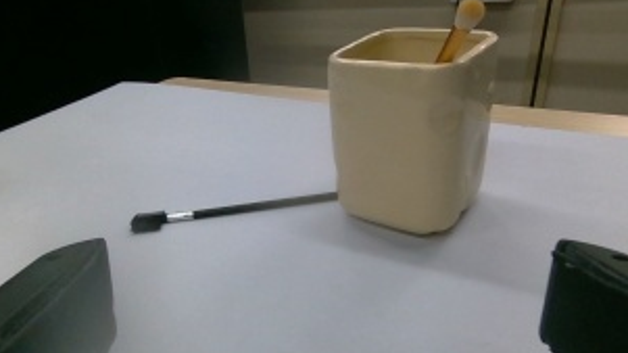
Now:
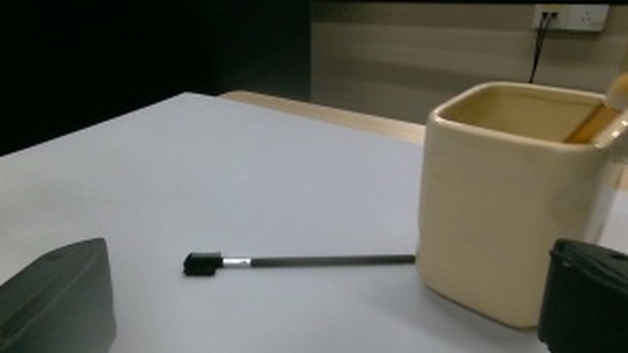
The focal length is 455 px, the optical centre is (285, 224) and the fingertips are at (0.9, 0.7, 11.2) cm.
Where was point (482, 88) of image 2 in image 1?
[377, 35]
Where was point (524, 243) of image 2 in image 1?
[417, 157]
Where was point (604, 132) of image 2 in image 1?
[465, 54]
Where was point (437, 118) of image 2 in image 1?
[336, 58]
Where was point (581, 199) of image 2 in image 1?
[452, 112]
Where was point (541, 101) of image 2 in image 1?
[426, 41]
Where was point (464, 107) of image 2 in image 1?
[362, 51]
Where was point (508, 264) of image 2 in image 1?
[407, 178]
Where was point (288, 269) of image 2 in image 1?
[228, 216]
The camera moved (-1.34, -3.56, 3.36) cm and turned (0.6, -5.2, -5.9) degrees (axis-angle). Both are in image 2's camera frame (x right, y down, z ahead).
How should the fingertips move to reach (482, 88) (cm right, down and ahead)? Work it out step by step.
Same point in image 1: (377, 35)
Lens distortion: small
With the camera's turn undone = (377, 35) rotated by (-0.6, 5.2, 5.9) degrees = (440, 49)
Parallax in x = 440 - 482 = -42 px
Pixels from centre = 440 - 285 = 155 px
Depth = (focal length * move right - pixels from centre * move ahead) / parallax = (455 * (-1.34) - 155 * 3.36) / (-42) = (-609.7 - 520.8) / (-42) = -1130.5 / (-42) = 26.9 cm
Right of the camera: about 11.8 cm
Down from the camera: about -8.1 cm
Offset = (right, down, depth) - fingertips = (11.8, -8.1, 26.9) - (0.9, 0.7, 11.2) = (10.9, -8.8, 15.7) cm
Is that point where the fingertips would close? no
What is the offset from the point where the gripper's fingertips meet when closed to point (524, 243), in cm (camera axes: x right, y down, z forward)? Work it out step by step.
Same point in image 1: (417, 157)
Lens distortion: small
With the camera's turn undone = (417, 157) rotated by (-0.6, 5.2, 5.9) degrees = (469, 176)
Parallax in y = 176 - 243 = -67 px
Pixels from centre = 176 - 224 = -48 px
Depth = (focal length * move down - pixels from centre * move ahead) / parallax = (455 * (-3.56) - (-48) * 3.36) / (-67) = (-1619.8 - (-161.28)) / (-67) = -1458.52 / (-67) = 21.8 cm
Right of the camera = (x - centre x) * depth / focal length = (524 - 285) * 21.8 / 455 = 11.5 cm
Down from the camera = (y - centre y) * depth / focal length = (243 - 224) * 21.8 / 455 = 0.9 cm
Offset = (right, down, depth) - fingertips = (11.5, 0.9, 21.8) - (0.9, 0.7, 11.2) = (10.6, 0.2, 10.6) cm
Is that point where the fingertips would close? no
